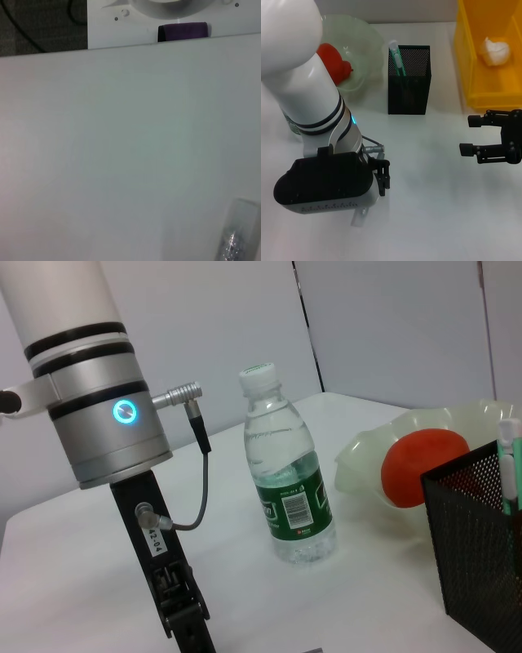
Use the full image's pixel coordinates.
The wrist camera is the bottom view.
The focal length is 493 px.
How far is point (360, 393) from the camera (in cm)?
85.4
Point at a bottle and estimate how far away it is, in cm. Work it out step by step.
Position in the image: (286, 481)
Edge pixels: (256, 366), (310, 562)
Span in pixels = sqrt((310 - 256)**2 + (562 - 366)**2) = 203 px
True span ~ 17.8 cm
Distance = focal length * true span / span in pixels = 493 * 17.8 / 203 = 43.2 cm
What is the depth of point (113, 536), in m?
0.617
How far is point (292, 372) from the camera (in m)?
0.937
